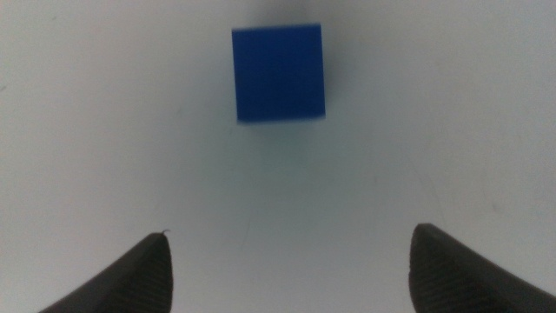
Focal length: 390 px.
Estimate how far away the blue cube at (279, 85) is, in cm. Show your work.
Physical size ≈ 5.1 cm
Edge pixels: (276, 26), (282, 120)
Size in the image = √((282 − 276)² + (120 − 26)²) = 94 px
Depth = focal length × physical size ÷ size in the image = 390 × 5.1 ÷ 94 = 21.2 cm
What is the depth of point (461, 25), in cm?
26.3
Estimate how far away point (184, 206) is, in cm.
27.6
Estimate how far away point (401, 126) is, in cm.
26.9
